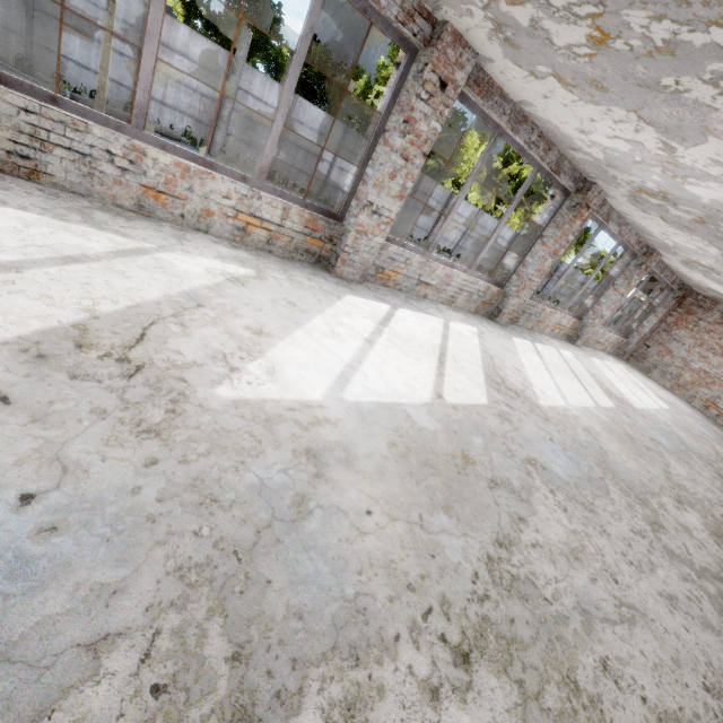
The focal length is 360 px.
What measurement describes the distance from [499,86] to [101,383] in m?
5.95

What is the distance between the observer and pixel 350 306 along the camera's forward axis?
4.72 meters

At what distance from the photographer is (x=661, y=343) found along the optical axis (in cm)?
1348

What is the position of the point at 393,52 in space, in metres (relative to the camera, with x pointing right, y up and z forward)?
(1.75, 16.84, 19.70)

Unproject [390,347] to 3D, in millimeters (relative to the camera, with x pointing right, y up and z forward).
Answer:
(336, 165, 4223)

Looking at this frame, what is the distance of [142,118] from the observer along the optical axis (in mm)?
3598

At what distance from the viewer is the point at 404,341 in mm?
4598

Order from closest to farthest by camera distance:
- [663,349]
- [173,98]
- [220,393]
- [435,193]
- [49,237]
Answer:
[220,393] < [49,237] < [663,349] < [173,98] < [435,193]

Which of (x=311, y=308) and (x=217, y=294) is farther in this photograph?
(x=311, y=308)

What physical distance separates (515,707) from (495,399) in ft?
10.5

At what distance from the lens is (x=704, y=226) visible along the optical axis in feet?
19.4

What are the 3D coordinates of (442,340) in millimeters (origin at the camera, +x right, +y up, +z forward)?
(1197, 310, 5359)

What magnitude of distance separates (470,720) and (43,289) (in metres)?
3.25

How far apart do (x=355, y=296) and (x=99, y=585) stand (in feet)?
14.2

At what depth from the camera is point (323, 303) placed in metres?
4.38

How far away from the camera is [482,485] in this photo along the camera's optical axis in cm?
283

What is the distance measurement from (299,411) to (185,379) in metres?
0.76

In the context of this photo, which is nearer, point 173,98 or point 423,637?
point 423,637

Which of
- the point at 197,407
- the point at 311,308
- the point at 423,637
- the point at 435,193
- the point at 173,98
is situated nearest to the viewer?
the point at 423,637

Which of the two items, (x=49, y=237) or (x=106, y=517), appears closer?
(x=106, y=517)

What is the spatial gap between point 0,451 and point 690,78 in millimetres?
4964

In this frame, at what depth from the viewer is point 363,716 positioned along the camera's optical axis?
131 cm

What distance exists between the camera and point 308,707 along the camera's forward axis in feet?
4.12
